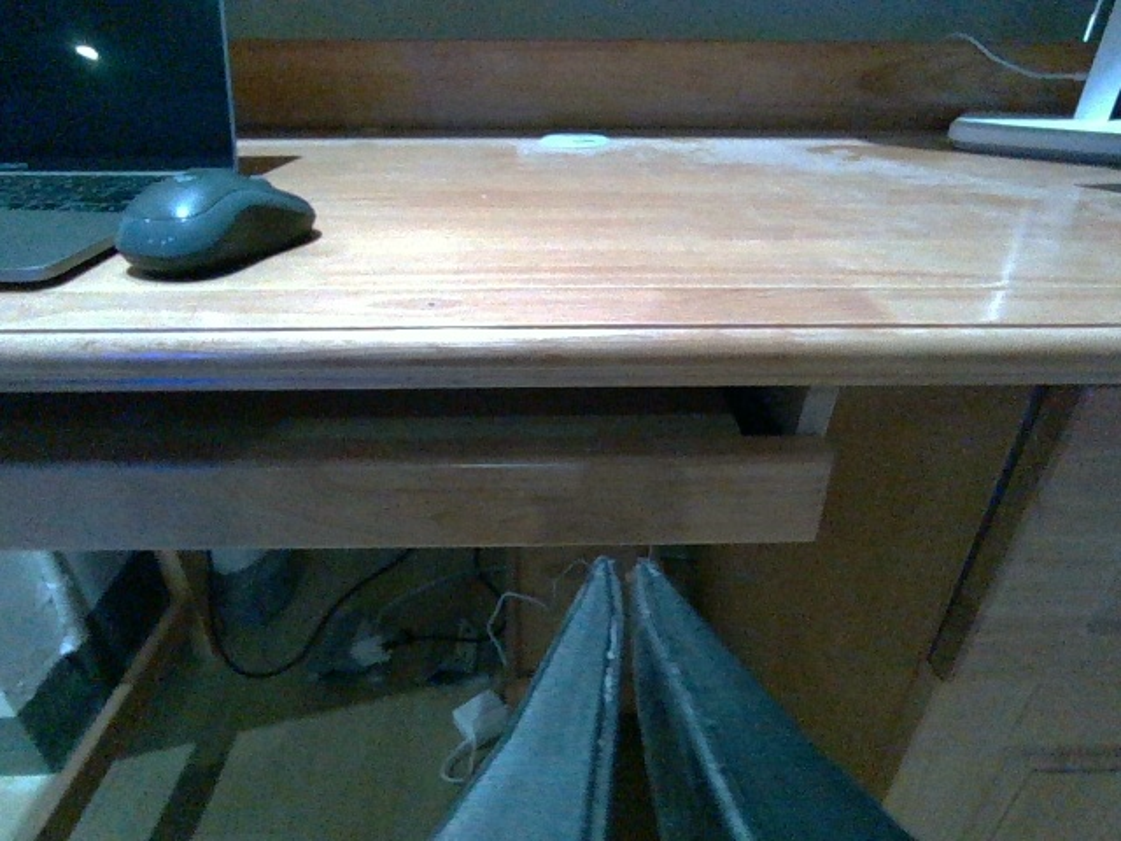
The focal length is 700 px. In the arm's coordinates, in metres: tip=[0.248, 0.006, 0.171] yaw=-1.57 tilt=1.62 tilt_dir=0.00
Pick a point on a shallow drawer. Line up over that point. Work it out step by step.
Shallow drawer: pixel (407, 468)
Going straight down, the gripper lands at: (616, 585)
Gap right in the image ≈ -0.076 m
Gap up in the image ≈ 0.182 m
Image right, in the arm's axes = (cos(yaw), sin(yaw)) = (cos(-1.57), sin(-1.57)) = (0.001, -1.000)
Image up, in the arm's axes = (-sin(yaw), cos(yaw)) = (1.000, 0.001)
Move = gap right × image right + gap up × image up = -0.076 × (0.001, -1.000) + 0.182 × (1.000, 0.001) = (0.182, 0.076) m
Target = tip + move = (0.248, 0.006) + (0.182, 0.076) = (0.430, 0.082) m
Length of the move = √(0.182² + 0.076²) = 0.197 m
Lined up before moving (within 0.02 m)? 0.197 ≥ 0.02, so no
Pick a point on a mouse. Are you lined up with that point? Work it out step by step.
Mouse: pixel (200, 219)
Going straight down, the gripper lands at: (616, 585)
Gap right in the image ≈ -0.169 m
Gap up in the image ≈ 0.238 m
Image right, in the arm's axes = (cos(yaw), sin(yaw)) = (cos(-1.57), sin(-1.57)) = (0.001, -1.000)
Image up, in the arm's axes = (-sin(yaw), cos(yaw)) = (1.000, 0.001)
Move = gap right × image right + gap up × image up = -0.169 × (0.001, -1.000) + 0.238 × (1.000, 0.001) = (0.238, 0.169) m
Target = tip + move = (0.248, 0.006) + (0.238, 0.169) = (0.486, 0.175) m
Length of the move = √(0.238² + 0.169²) = 0.292 m
Lined up (within 0.02 m)? 0.292 ≥ 0.02, so no
